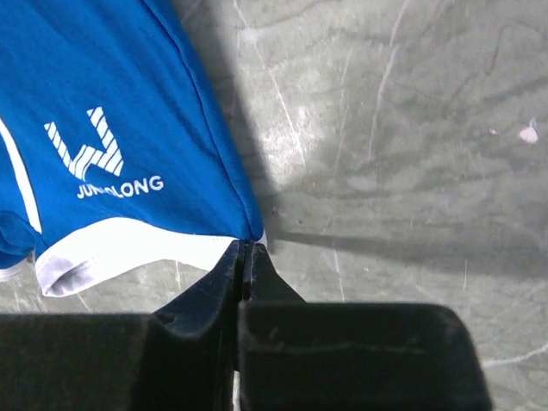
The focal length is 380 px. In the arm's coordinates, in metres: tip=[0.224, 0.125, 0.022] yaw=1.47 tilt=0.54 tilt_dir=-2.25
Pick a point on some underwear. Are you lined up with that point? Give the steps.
Underwear: pixel (78, 140)
Going straight down, the gripper lands at: (265, 231)
Error right in the picture ≈ -0.084 m
Error up in the picture ≈ 0.032 m
Picture right, in the arm's axes = (cos(yaw), sin(yaw)) = (cos(1.47), sin(1.47)) = (0.101, 0.995)
Picture up, in the arm's axes = (-sin(yaw), cos(yaw)) = (-0.995, 0.101)
Move = error right * picture right + error up * picture up = -0.084 * (0.101, 0.995) + 0.032 * (-0.995, 0.101) = (-0.040, -0.080) m
New position = tip + move = (0.224, 0.125) + (-0.040, -0.080) = (0.184, 0.045) m
Length of the move = sqrt((-0.040)^2 + (-0.080)^2) = 0.089 m
Lined up (within 0.02 m)? 0.089 >= 0.02, so no
